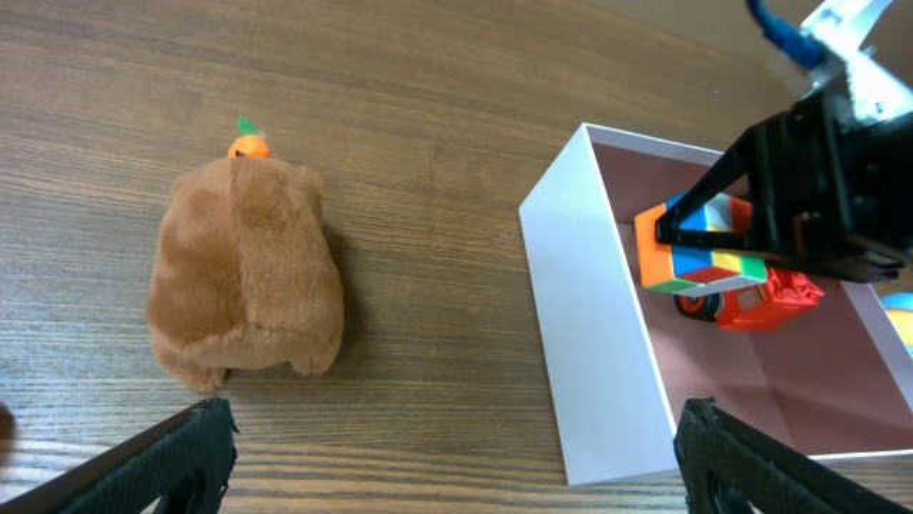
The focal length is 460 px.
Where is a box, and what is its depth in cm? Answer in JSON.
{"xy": [809, 379], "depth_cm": 31.0}
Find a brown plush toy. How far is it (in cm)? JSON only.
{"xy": [246, 294], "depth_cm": 17.7}
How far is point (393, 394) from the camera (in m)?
0.251
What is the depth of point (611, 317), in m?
0.228
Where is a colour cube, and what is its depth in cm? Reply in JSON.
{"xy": [689, 271], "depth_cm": 26.3}
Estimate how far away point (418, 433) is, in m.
0.245
